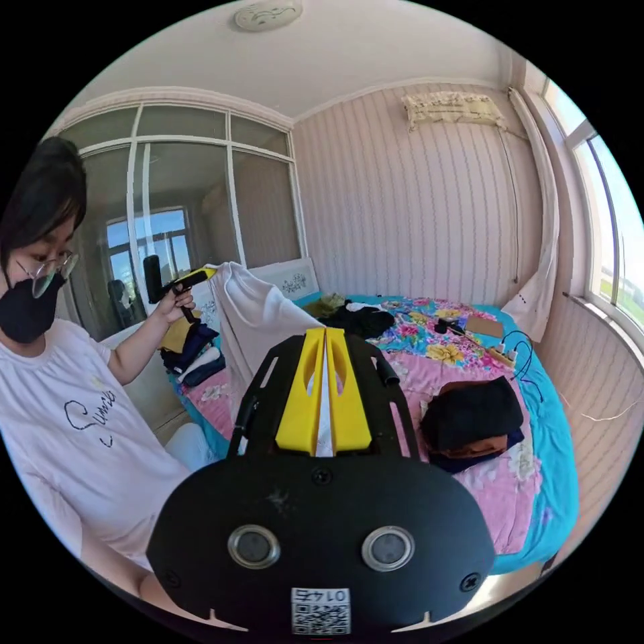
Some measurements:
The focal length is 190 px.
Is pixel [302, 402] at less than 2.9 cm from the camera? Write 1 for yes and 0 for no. 0
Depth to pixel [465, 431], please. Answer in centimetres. 44.0 cm
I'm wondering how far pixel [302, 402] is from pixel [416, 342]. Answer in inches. 53.5 in
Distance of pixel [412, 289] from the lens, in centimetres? 214.1 cm
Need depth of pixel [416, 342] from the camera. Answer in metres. 1.237 m
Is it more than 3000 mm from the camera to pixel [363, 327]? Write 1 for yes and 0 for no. 0
